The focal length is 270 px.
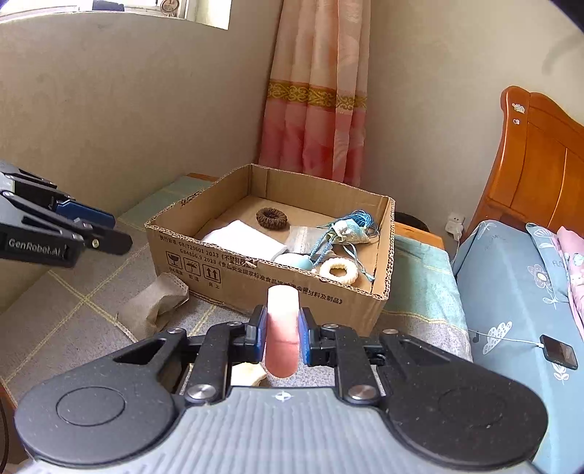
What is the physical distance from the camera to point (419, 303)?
313 millimetres

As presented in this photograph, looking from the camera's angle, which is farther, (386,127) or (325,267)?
(386,127)

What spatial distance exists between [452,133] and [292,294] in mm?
1202

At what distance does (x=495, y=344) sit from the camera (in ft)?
1.769

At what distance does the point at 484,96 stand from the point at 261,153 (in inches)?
39.37

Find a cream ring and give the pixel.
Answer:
(338, 271)

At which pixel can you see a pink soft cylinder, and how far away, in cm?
(282,328), 12.9 cm

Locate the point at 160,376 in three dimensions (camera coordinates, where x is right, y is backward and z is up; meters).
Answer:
(-0.033, -0.062, -0.034)

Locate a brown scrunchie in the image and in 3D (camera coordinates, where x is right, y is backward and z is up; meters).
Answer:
(271, 218), at (-0.017, -0.385, 0.046)

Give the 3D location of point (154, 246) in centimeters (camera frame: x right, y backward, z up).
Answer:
(-13.9, -27.0, 0.4)

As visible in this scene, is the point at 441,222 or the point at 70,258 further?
the point at 441,222

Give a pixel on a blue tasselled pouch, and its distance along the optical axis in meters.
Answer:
[347, 232], 0.355 meters

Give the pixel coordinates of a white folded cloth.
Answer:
(245,241)

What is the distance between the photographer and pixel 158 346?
8.0 cm

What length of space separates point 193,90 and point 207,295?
0.457 m

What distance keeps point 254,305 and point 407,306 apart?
0.187m

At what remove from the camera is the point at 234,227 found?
359mm

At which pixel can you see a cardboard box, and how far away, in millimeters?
(256, 288), 248 millimeters

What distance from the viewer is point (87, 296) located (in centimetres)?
26.4

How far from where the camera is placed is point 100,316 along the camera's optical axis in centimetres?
24.7

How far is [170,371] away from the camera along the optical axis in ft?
0.226

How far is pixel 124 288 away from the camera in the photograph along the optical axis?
28.5 centimetres

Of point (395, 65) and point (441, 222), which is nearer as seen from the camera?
point (395, 65)
